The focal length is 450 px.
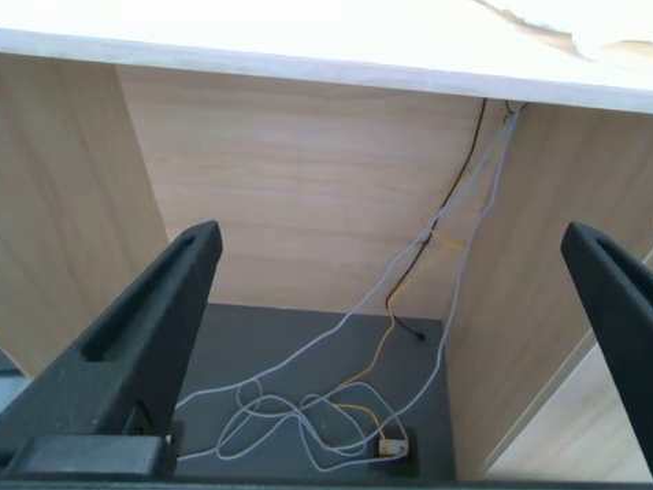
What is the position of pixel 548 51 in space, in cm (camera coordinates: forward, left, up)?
(32.6, -16.6, 14.5)

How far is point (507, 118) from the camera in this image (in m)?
0.77

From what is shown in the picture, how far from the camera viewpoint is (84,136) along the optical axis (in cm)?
74.7

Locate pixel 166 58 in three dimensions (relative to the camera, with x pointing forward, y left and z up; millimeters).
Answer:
(321, 111, 129)

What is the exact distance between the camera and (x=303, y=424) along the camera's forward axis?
1.05m

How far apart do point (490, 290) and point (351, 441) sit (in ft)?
1.57

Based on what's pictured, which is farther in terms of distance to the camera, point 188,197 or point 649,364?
point 188,197

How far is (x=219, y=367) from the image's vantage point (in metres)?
1.12

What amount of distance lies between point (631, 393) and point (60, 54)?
381 millimetres

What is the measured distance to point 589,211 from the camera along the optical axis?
0.53 metres

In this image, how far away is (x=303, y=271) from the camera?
3.766ft

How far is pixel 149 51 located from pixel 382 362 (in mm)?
964

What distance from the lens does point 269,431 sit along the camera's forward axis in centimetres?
103.9

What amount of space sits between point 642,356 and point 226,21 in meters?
0.33

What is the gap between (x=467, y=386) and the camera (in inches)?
37.34

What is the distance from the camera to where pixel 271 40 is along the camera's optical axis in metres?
0.31

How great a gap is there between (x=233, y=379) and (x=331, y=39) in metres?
0.95

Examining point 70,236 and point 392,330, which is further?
point 392,330

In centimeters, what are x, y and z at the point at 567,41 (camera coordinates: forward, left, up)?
(33.8, -18.7, 15.8)

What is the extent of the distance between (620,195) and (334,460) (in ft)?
2.68

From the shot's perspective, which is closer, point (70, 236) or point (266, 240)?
point (70, 236)

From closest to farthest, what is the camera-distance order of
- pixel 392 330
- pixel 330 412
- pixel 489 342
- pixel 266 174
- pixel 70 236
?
pixel 70 236 < pixel 489 342 < pixel 266 174 < pixel 330 412 < pixel 392 330

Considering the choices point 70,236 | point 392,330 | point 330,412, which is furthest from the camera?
point 392,330
